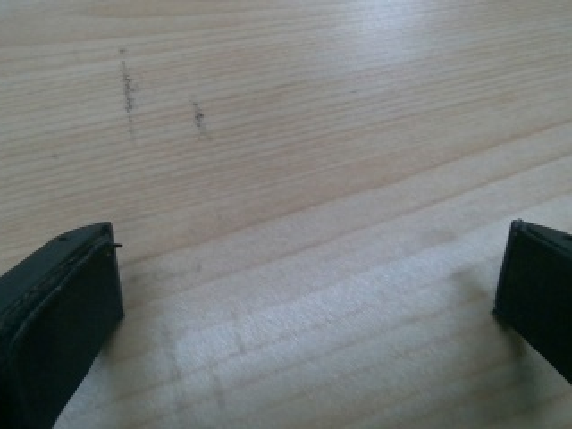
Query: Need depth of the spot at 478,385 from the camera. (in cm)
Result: 9.0 cm.
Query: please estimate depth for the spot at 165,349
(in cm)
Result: 9.1 cm.
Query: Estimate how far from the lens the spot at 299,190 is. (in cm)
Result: 11.1 cm.
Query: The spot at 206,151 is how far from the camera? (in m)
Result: 0.116 m.
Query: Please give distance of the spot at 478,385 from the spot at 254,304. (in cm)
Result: 5.4 cm.
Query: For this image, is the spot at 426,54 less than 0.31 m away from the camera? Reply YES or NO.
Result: YES.
